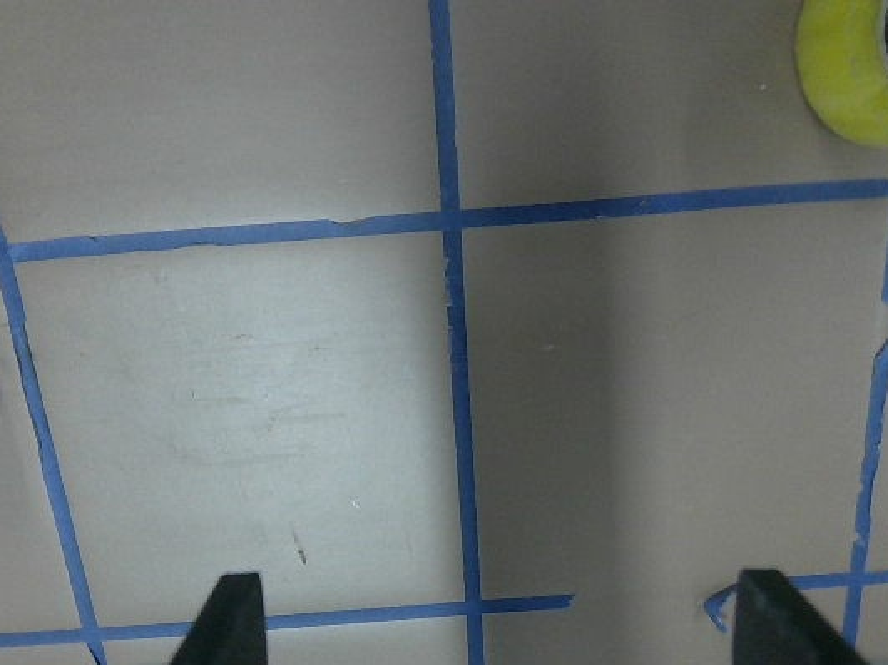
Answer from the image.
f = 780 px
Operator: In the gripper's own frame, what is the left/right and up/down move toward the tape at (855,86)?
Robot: Go 172 mm right and 137 mm up.
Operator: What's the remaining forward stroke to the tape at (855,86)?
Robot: The tape at (855,86): 235 mm.
